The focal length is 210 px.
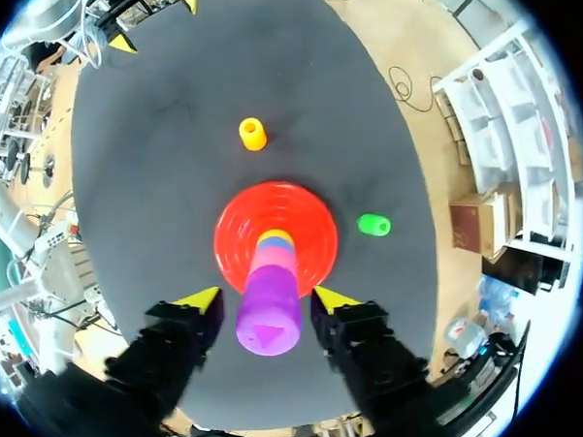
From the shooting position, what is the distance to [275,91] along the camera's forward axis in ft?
0.881

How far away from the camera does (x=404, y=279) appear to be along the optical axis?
0.307 m

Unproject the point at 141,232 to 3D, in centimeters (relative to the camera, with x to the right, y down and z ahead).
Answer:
(-25.3, 2.4, 28.0)

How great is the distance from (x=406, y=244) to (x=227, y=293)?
0.983 feet

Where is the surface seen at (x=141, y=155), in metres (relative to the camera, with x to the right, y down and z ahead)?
(-0.252, -0.108, 0.267)

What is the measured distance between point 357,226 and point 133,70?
1.757 feet

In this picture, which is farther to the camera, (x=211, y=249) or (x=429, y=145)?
(x=429, y=145)

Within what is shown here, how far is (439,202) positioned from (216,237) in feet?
4.488

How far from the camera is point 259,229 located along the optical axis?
0.865ft

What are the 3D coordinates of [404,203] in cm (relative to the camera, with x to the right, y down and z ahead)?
(18.2, -2.3, 29.3)

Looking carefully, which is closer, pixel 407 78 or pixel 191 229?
pixel 191 229

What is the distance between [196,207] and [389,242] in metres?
0.301

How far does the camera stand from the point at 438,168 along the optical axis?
1065 mm

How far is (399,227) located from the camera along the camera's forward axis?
0.297 m

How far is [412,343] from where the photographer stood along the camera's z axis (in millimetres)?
325

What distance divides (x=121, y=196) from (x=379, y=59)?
1536 millimetres

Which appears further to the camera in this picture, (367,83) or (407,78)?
(407,78)

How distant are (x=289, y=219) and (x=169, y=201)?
189 millimetres

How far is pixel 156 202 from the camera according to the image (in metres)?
0.277

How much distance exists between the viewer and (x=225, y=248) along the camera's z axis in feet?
0.875

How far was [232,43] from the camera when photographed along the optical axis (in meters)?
0.253
